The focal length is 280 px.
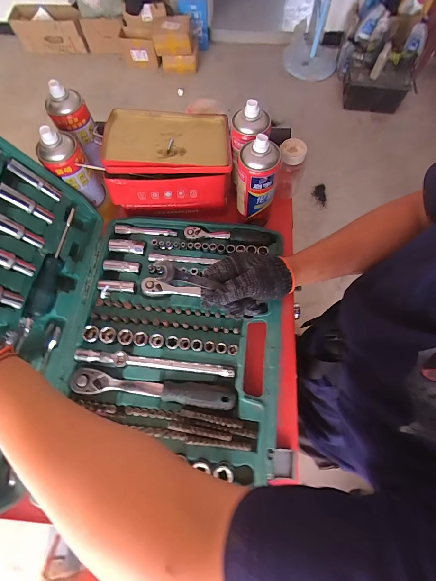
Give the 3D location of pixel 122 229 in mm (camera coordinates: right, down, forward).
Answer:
(-177, -114, 523)

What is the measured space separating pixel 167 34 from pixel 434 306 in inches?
108.76

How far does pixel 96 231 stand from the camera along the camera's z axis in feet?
1.676

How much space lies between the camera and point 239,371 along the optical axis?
0.422m

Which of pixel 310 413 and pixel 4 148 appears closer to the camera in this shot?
pixel 4 148

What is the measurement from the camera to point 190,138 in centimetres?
49.8

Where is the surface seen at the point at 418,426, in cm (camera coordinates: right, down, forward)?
(14.8, 10.1, 20.7)

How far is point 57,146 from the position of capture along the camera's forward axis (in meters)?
0.424

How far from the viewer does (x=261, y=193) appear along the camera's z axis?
0.458 m

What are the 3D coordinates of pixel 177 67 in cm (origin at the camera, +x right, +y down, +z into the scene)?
(-30.1, -165.9, 208.1)

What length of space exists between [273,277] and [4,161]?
0.408 metres

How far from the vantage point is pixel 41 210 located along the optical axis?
429mm

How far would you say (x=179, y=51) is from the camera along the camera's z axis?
2051 millimetres

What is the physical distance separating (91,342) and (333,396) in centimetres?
38.2

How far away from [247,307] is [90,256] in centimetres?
29.2

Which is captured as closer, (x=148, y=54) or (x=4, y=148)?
(x=4, y=148)

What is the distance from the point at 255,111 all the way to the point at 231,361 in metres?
0.386

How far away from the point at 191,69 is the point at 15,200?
7.489ft

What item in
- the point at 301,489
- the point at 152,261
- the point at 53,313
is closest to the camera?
the point at 301,489

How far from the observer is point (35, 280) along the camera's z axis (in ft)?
1.365

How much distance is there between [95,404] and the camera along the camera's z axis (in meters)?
0.422

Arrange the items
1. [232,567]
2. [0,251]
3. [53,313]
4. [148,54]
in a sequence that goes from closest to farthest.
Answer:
[232,567] → [0,251] → [53,313] → [148,54]

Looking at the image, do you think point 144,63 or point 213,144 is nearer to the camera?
point 213,144
